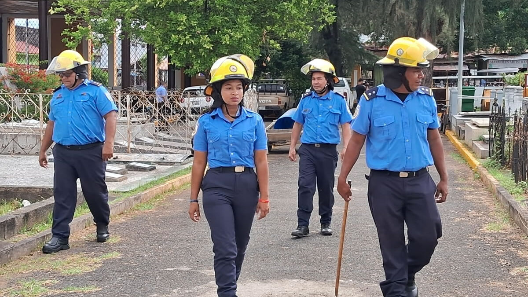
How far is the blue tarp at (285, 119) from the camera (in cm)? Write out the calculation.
Edges: (273, 128), (296, 108)
True span ≈ 41.8 cm
Apparent span = √((296 - 273)² + (128 - 108)²) = 30 px
Focal length ≈ 670 px
Depth = focal length · true span / apparent span = 670 · 41.8 / 30 = 933.5 cm
